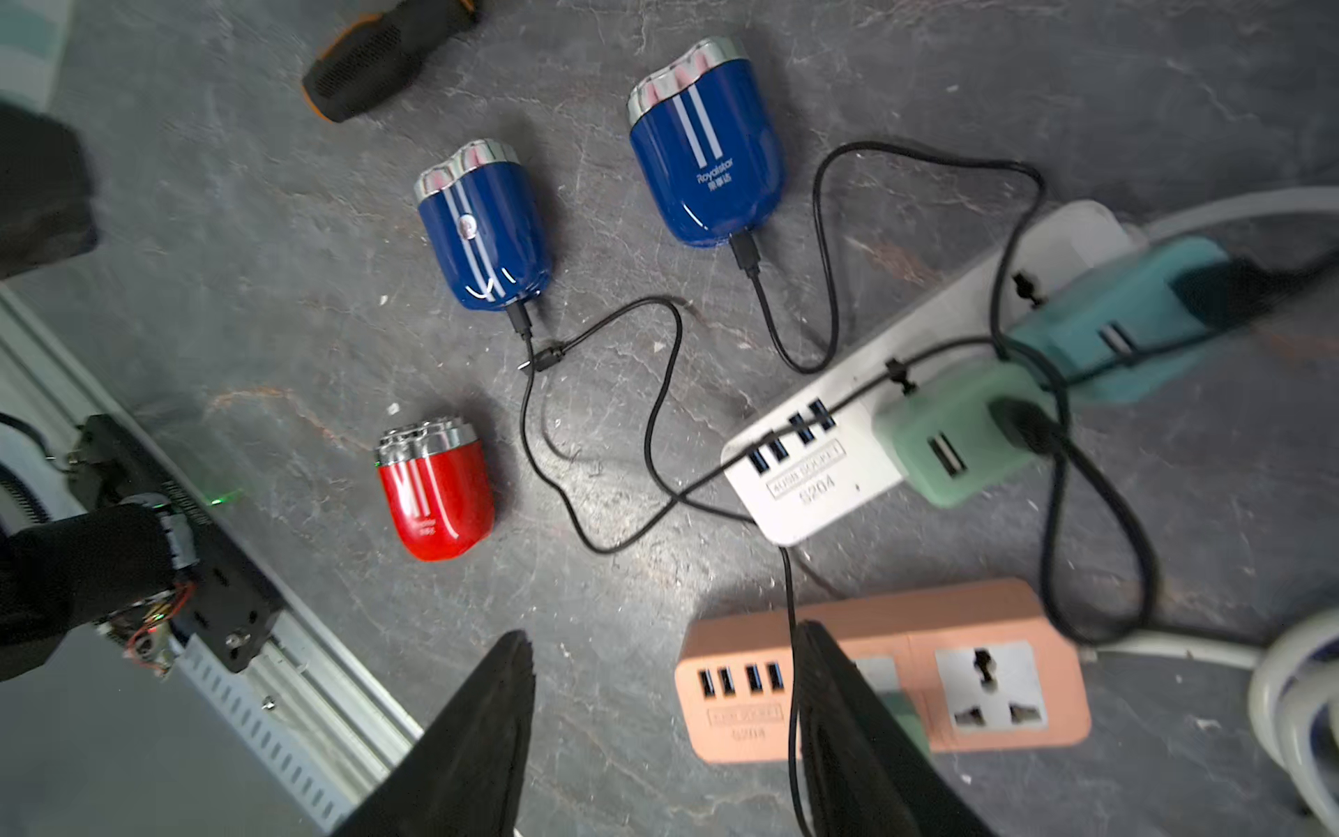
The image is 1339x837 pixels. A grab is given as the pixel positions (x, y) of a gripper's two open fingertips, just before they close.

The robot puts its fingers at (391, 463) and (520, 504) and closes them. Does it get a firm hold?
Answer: Yes

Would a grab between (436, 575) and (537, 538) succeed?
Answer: No

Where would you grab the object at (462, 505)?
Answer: [[401, 421], [476, 562]]

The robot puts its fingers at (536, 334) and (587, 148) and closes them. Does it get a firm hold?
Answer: No

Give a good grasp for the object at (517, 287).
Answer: [[464, 314], [571, 218]]

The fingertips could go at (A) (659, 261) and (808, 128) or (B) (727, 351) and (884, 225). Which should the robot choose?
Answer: A

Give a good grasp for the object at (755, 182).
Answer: [[646, 251], [808, 110]]

